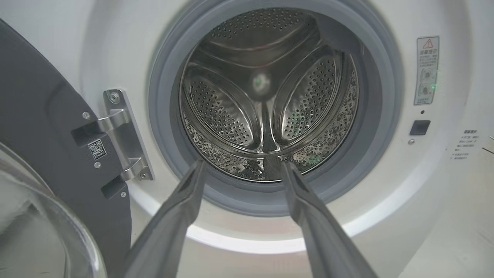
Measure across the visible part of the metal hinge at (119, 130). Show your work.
True size ≈ 12.2 cm
Opposite edges: (106, 90), (135, 177)
Size in the image = √((135 - 106)² + (177 - 90)²) = 92 px
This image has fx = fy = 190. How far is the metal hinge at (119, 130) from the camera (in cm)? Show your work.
Depth = focal length × true size / size in the image = 190 × 12.2 / 92 = 25.2 cm
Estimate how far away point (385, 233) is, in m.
0.34
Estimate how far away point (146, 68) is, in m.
0.23
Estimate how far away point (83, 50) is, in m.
0.20
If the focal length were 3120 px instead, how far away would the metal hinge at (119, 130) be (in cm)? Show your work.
Depth = focal length × true size / size in the image = 3120 × 12.2 / 92 = 413.7 cm
